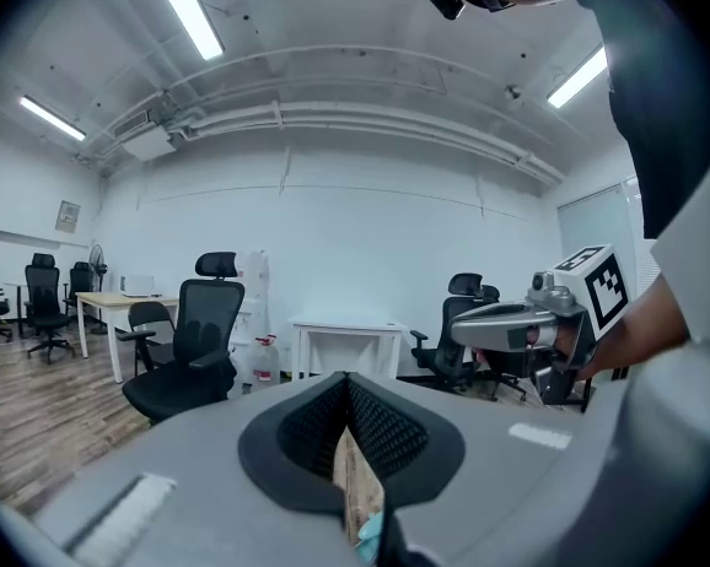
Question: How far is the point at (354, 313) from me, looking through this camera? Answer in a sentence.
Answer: That's 6.0 feet.

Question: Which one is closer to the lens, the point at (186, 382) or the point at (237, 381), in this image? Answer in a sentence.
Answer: The nearer one is the point at (186, 382).

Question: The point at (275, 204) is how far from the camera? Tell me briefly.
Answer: Estimated at 5.9 feet.

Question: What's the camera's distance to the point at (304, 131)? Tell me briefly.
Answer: Roughly 6.2 feet.

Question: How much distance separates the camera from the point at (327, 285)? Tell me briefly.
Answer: Roughly 6.0 feet.

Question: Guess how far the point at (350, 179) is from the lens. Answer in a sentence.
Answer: That's 6.2 feet.

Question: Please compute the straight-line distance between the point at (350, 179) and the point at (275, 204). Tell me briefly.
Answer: Somewhere around 2.8 feet.

